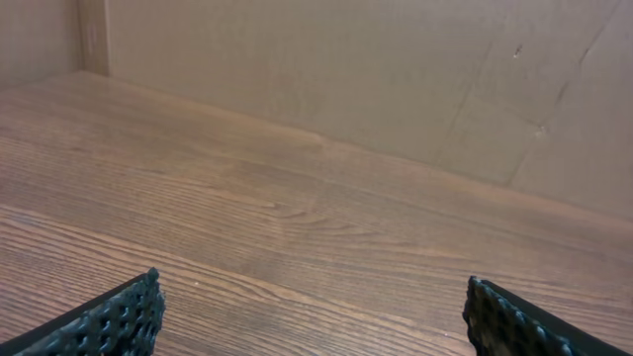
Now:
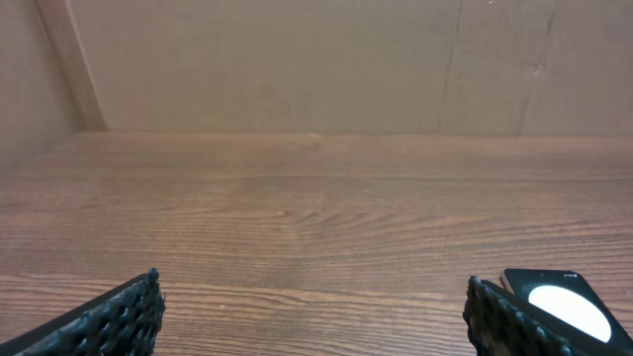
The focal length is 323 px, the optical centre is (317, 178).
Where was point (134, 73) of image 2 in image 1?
[153, 27]
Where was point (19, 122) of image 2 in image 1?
[19, 43]
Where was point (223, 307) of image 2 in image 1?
[197, 284]
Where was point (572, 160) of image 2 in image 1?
[550, 223]
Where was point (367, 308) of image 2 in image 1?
[339, 317]
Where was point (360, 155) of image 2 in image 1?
[357, 168]
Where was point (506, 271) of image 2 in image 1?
hidden
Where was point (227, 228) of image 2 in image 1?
[215, 207]
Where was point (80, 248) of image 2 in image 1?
[59, 190]
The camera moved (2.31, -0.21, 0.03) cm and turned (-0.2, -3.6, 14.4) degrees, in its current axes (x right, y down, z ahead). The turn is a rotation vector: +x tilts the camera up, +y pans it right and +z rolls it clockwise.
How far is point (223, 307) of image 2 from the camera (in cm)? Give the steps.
Match in image 1: (197, 284)
Lens distortion: small
Corrected for the turn = (197, 284) rotated by (0.2, 3.6, -14.4) degrees = (249, 304)
Disparity in x = 249 − 223 = 26 px
Pixels from centre = 249 − 317 = -68 px
Depth = (focal length × move right − pixels from centre × move ahead) / disparity = (323 × 2.31 − (-68) × 0.03) / 26 = (746.13 − (-2.04)) / 26 = 748.17 / 26 = 28.8 cm
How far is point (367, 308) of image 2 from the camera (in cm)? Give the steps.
Match in image 1: (339, 317)
Lens distortion: small
Corrected for the turn = (339, 317) rotated by (0.2, 3.6, -14.4) degrees = (393, 305)
Disparity in x = 393 − 367 = 26 px
Pixels from centre = 393 − 317 = 76 px
Depth = (focal length × move right − pixels from centre × move ahead) / disparity = (323 × 2.31 − 76 × 0.03) / 26 = (746.13 − 2.28) / 26 = 743.85 / 26 = 28.6 cm
